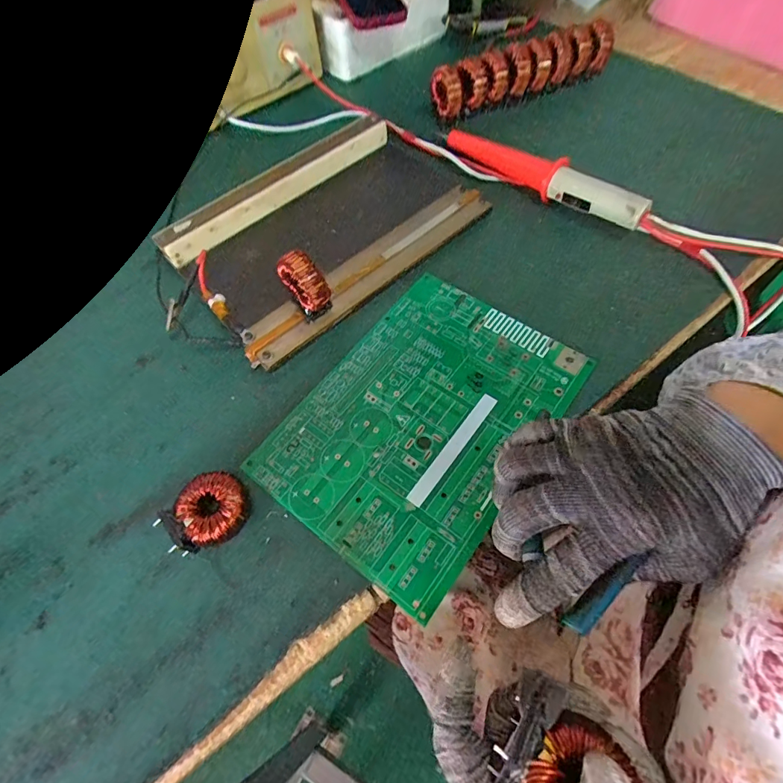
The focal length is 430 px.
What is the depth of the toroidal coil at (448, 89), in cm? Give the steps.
Edges: (443, 64), (450, 120)
Real size: about 7.1 cm
Size in pixels = sqrt((450 - 443)^2 + (120 - 64)^2) = 56 px
Distance from the camera = focal length * real size / size in pixels = 430 * 7.1 / 56 = 54.5 cm
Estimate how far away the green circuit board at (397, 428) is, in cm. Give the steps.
Edges: (502, 312), (336, 554)
Real size: about 24.8 cm
Size in pixels = sqrt((502 - 336)^2 + (554 - 312)^2) = 293 px
Distance from the camera = focal length * real size / size in pixels = 430 * 24.8 / 293 = 36.4 cm
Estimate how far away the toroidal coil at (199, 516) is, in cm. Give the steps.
Edges: (175, 546), (241, 480)
Real size: about 6.9 cm
Size in pixels = sqrt((241 - 175)^2 + (546 - 480)^2) = 93 px
Distance from the camera = focal length * real size / size in pixels = 430 * 6.9 / 93 = 31.9 cm
